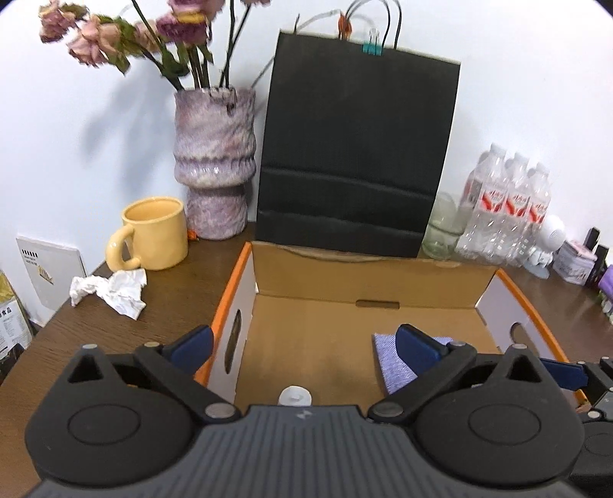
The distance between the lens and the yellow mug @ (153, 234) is 35 centimeters.
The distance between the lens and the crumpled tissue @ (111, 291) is 30 centimeters.
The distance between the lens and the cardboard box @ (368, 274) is 34 centimeters.
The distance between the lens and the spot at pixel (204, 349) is 13 centimeters.
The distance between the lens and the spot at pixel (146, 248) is 35 centimeters.
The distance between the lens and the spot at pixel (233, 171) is 40 centimeters.
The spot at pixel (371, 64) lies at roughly 31 centimeters from the camera.
